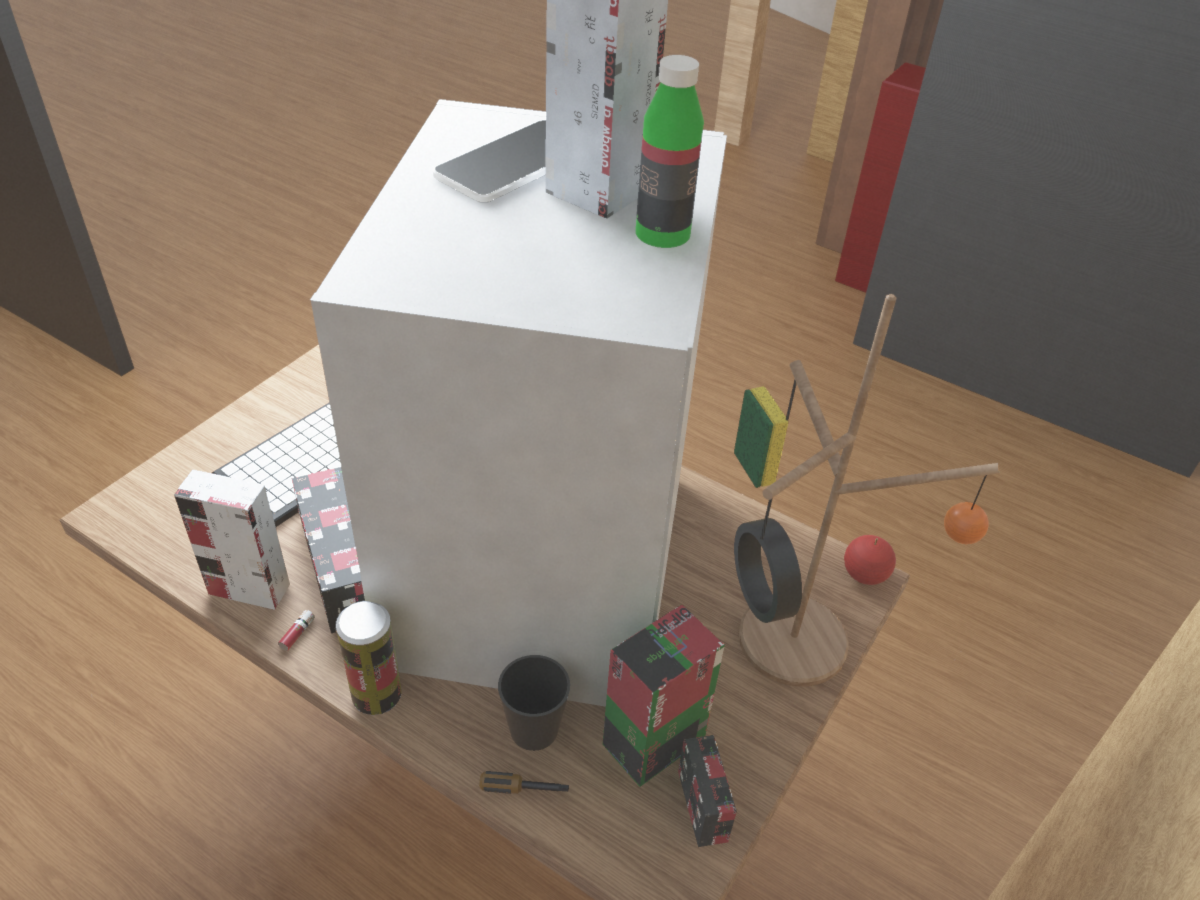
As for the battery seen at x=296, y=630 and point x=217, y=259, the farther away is point x=217, y=259.
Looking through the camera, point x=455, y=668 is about 43.8 in away.
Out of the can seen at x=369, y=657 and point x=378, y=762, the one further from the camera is point x=378, y=762.
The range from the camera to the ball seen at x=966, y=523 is 39.0 in.
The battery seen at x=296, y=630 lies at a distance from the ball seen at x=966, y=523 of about 28.6 in.
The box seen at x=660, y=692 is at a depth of 37.0 in.
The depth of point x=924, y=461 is 93.4 in.
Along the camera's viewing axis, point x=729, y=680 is 45.1 in out.
